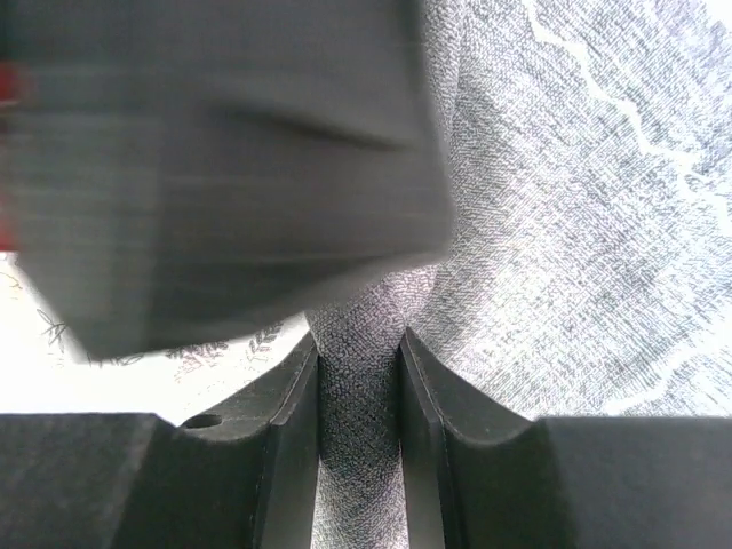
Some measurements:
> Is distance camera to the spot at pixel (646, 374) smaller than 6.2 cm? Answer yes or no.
No.
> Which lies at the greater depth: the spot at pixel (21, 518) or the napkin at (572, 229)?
The napkin at (572, 229).
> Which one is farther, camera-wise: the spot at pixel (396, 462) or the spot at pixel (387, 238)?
The spot at pixel (396, 462).
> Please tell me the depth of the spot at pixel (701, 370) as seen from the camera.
About 14.6 cm.
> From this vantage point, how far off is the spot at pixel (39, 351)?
About 18.7 cm.
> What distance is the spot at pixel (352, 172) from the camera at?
About 7.8 cm.
